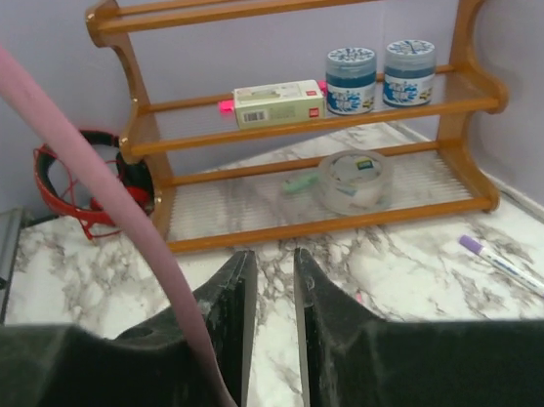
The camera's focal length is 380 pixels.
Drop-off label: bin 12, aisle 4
- Judging by depth only, is the spot at (x=83, y=235) nearer to the viewer than the marker located at (x=507, y=264)?
- no
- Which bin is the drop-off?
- Bin 12
- Estimate the camera's range to the cream box located at (x=278, y=102). Measure in millimetres.
- approx. 477 mm
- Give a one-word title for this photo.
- Shelf
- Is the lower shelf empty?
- No, there is a roll of clear tape on it.
- For this image, determine the depth of the spot at (x=430, y=103). Measure in millimetres.
- approx. 500 mm
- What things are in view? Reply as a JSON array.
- ["wooden shelf", "two blue-and-white jars", "small cream box", "roll of clear tape", "marker", "red and black object", "pink cord", "black gripper"]
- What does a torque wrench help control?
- How tightly a bolt is turned
- Judging from the image, how far is the marker located at (x=507, y=264) from the spot at (x=430, y=103)? Measure in millimetres.
- approx. 227 mm
